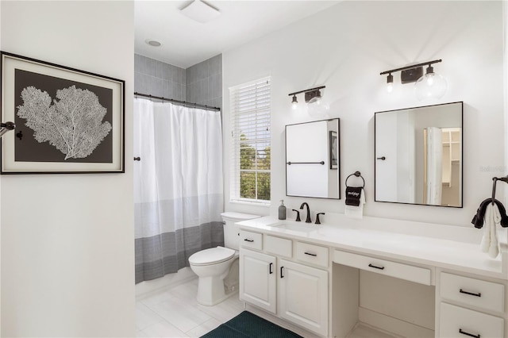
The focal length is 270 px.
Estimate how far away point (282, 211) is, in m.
2.744
